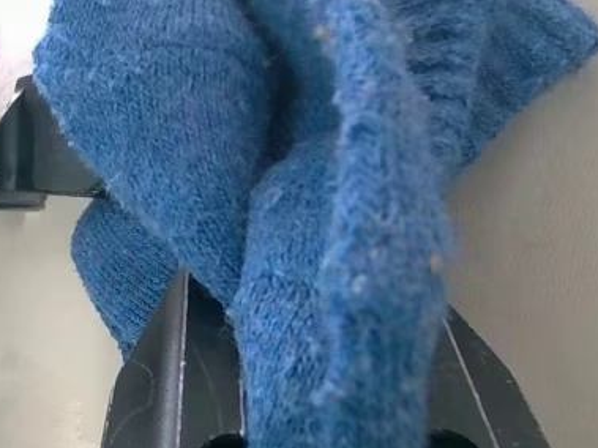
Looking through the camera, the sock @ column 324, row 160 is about 7 centimeters away.
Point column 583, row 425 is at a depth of 10 centimeters.
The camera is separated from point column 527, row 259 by 10 centimeters.
